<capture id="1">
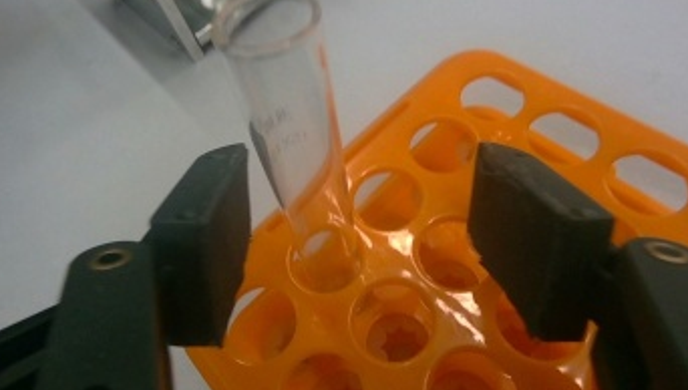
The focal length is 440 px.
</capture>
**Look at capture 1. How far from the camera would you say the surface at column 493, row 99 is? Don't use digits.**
nineteen centimetres

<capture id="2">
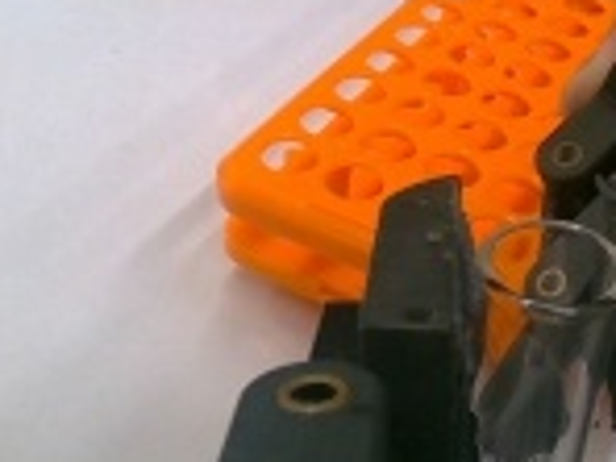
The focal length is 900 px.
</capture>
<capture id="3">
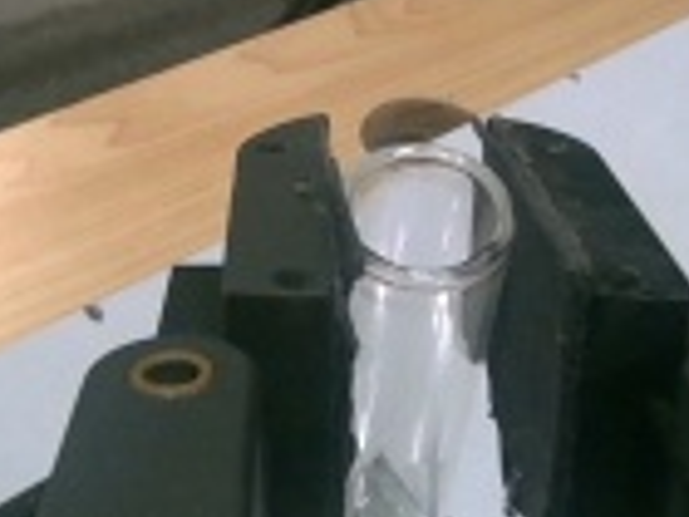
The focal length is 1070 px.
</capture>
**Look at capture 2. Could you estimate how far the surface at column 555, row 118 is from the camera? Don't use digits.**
thirty centimetres

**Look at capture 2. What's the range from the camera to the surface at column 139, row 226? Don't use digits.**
thirty-two centimetres

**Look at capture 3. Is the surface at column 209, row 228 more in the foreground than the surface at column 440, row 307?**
nope

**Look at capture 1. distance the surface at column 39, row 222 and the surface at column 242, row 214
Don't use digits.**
fifteen centimetres

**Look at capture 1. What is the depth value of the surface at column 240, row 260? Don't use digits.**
nine centimetres

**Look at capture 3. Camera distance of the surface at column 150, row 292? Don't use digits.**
twenty-nine centimetres

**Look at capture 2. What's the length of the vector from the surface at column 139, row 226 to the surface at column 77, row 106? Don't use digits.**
eight centimetres

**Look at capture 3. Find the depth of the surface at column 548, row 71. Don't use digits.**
forty-two centimetres

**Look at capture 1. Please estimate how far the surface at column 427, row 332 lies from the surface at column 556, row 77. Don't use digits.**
fourteen centimetres

